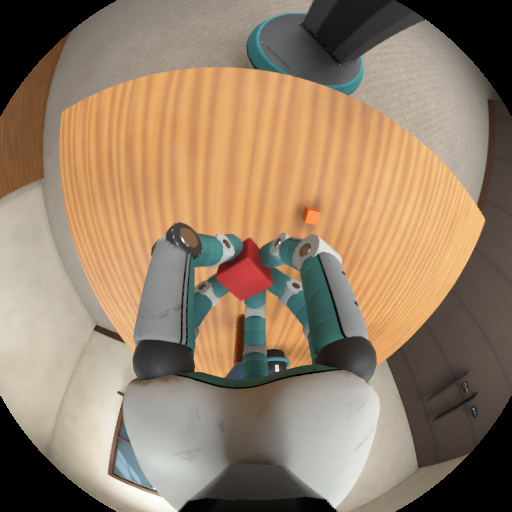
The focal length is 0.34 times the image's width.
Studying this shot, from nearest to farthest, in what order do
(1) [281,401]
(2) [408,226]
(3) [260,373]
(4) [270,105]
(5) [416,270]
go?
(1) [281,401], (3) [260,373], (4) [270,105], (2) [408,226], (5) [416,270]

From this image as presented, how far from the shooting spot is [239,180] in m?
0.28

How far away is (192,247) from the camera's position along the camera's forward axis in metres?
0.07

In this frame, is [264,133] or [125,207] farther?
[125,207]

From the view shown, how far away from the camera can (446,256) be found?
1.241 feet

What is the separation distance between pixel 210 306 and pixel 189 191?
242mm

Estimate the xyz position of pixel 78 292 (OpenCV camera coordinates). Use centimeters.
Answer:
(-250.5, 51.5, 152.9)

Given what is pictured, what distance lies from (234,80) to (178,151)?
0.522ft

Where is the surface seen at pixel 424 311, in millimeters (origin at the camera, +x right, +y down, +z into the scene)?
(838, 276, 554)

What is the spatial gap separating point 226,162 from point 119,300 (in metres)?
0.55

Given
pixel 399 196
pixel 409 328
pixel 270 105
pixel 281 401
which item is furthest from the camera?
pixel 409 328

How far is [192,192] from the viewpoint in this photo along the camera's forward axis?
0.955 feet

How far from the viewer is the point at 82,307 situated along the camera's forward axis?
163.9 cm

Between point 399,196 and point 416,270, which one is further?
point 416,270

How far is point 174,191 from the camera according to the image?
0.943 ft

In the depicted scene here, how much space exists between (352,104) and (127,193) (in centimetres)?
46.9

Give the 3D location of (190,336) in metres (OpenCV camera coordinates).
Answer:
(-0.019, 0.024, 0.045)

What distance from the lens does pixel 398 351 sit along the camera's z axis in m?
2.04

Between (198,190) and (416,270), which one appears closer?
(198,190)

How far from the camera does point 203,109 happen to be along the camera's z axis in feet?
0.69

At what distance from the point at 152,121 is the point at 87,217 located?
29.9 centimetres

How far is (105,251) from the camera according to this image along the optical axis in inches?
13.85

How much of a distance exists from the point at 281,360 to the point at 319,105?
0.70m
